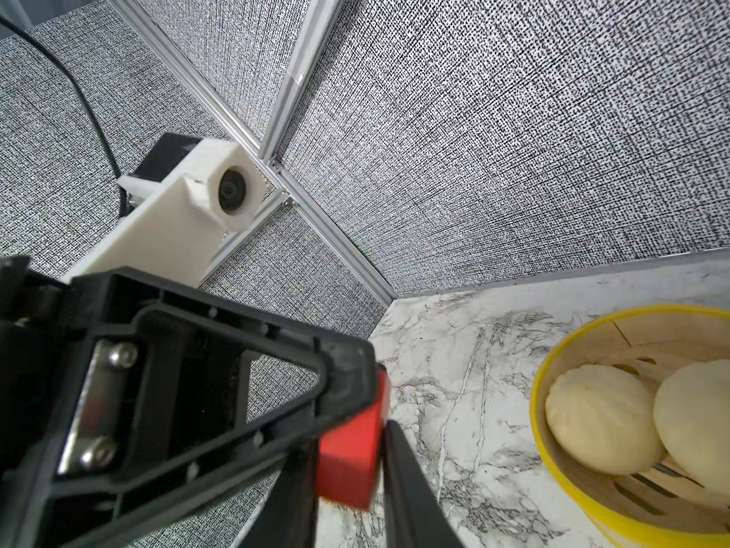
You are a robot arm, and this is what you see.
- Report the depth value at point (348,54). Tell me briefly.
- Roughly 44.2 centimetres from the viewpoint.
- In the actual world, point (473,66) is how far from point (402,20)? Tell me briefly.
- Close to 10.3 centimetres.
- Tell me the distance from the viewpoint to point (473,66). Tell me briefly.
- About 36.5 centimetres from the camera.
